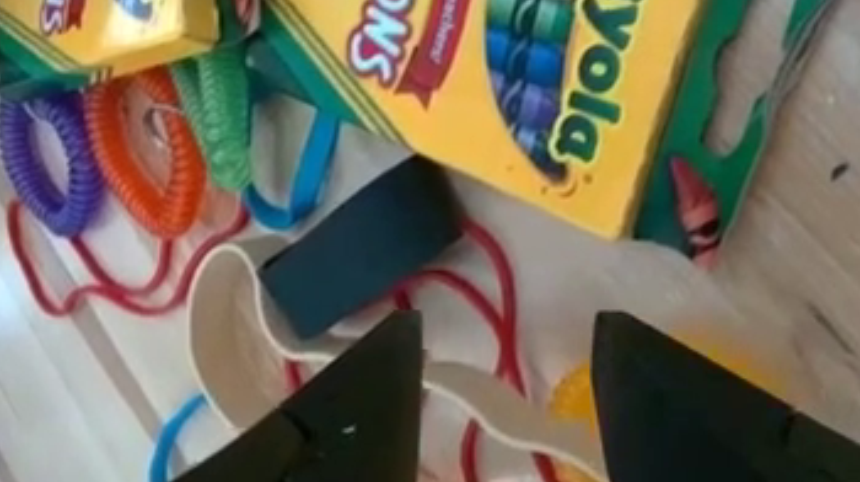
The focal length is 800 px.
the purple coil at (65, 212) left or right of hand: left
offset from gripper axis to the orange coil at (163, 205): left 3.3 in, down 0.8 in
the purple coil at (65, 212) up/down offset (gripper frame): down 1.4 in
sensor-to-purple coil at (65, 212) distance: 10.0 in
